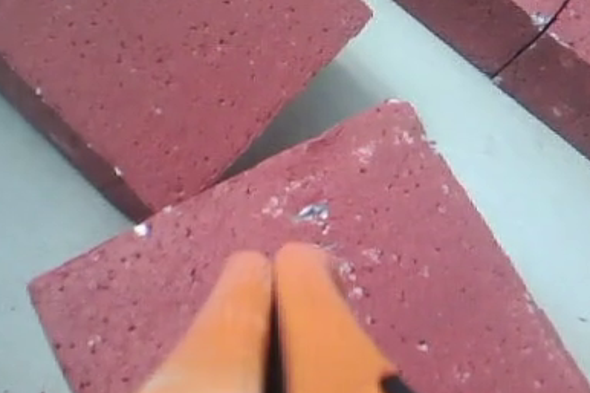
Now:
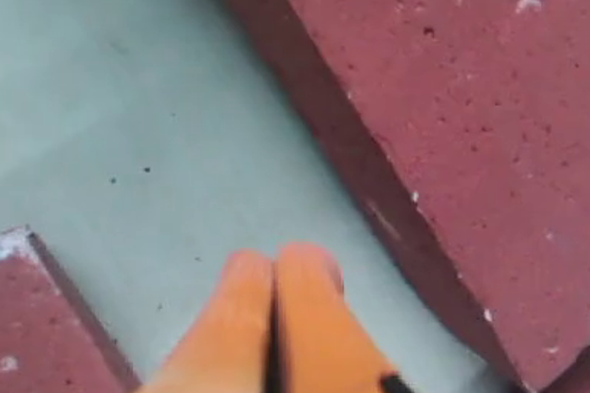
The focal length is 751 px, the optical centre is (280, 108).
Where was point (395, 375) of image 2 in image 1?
on the gripper
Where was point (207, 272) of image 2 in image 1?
[24, 315]
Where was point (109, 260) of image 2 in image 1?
out of view
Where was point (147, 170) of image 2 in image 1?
out of view
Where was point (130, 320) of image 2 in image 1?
out of view
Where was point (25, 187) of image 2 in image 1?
out of view
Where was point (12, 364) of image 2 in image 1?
out of view
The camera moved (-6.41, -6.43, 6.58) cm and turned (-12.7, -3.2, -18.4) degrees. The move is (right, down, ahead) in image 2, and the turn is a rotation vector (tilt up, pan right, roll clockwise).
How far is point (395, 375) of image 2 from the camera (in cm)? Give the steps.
In image 1: it moves with the camera, so can't triangulate
Depth ≈ 8.2 cm
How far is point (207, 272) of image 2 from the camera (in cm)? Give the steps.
In image 1: (24, 315)
Lens distortion: small
Without the rotation = (24, 315) rotated by (12.7, 3.2, 18.4) degrees = (51, 64)
Shift in y = 64 − 272 = -208 px
Pixels from centre = 64 − 108 = -44 px
Depth = (focal length × move down − pixels from centre × move ahead) / shift = (751 × (-6.43) − (-44) × 6.58) / (-208) = (-4828.93 − (-289.52)) / (-208) = -4539.41 / (-208) = 21.8 cm
